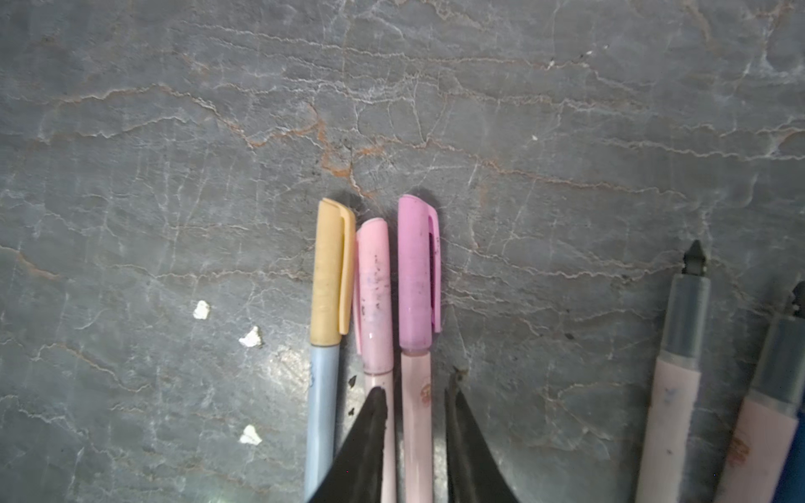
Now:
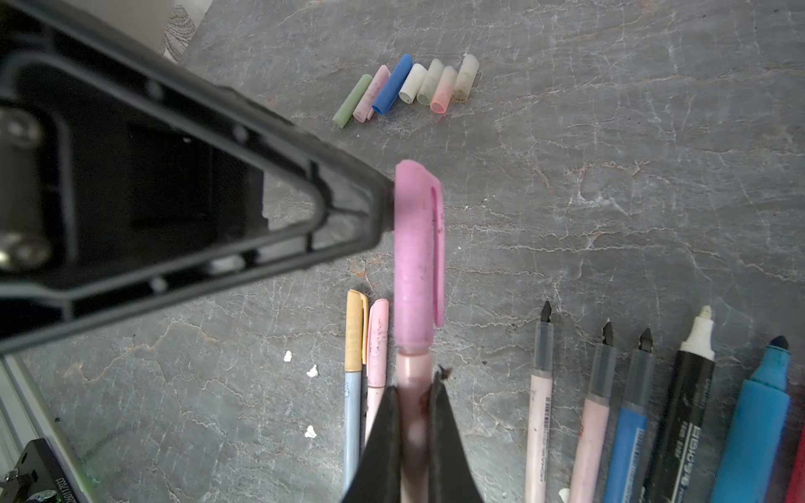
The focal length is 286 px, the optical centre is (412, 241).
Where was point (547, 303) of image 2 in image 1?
[696, 244]
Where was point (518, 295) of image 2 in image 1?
[638, 227]
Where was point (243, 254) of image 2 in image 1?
moved
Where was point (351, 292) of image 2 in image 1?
[324, 203]
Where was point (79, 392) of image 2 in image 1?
out of view
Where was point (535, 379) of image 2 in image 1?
[669, 368]
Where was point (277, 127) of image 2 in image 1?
moved
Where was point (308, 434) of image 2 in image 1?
[247, 439]
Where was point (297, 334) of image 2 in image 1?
[217, 273]
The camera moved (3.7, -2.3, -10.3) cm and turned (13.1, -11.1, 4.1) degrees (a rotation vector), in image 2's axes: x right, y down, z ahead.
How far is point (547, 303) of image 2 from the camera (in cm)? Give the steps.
Match in image 1: (696, 244)
Lens distortion: small
With the camera's turn undone = (696, 244) rotated by (-13.1, 11.1, -4.1) degrees = (846, 292)
Shift in x = 846 - 547 = 299 px
Pixels from centre = 846 - 412 = 434 px
Depth = (focal length * move right - pixels from centre * move ahead) / shift = (286 * 3.7 - 434 * (-10.3)) / 299 = (1058.2 - (-4470.2)) / 299 = 5528.4 / 299 = 18.5 cm
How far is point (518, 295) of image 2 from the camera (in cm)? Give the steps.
Match in image 1: (638, 227)
Lens distortion: small
With the camera's turn undone = (638, 227) rotated by (-13.1, 11.1, -4.1) degrees = (749, 275)
Shift in x = 749 - 518 = 231 px
Pixels from centre = 749 - 412 = 337 px
Depth = (focal length * move right - pixels from centre * move ahead) / shift = (286 * 3.7 - 337 * (-10.3)) / 231 = (1058.2 - (-3471.1)) / 231 = 4529.3 / 231 = 19.6 cm
